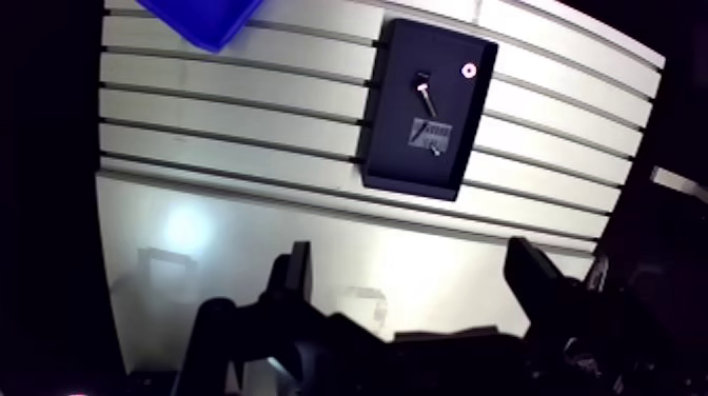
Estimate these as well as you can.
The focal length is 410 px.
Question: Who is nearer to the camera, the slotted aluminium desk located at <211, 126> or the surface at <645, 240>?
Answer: slotted aluminium desk located at <211, 126>

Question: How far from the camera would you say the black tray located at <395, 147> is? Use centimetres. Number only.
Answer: 50.2

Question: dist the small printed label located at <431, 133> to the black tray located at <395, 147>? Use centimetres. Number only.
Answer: 4.9

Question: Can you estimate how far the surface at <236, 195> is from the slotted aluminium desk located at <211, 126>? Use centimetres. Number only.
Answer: 9.8

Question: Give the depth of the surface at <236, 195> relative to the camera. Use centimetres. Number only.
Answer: 53.1

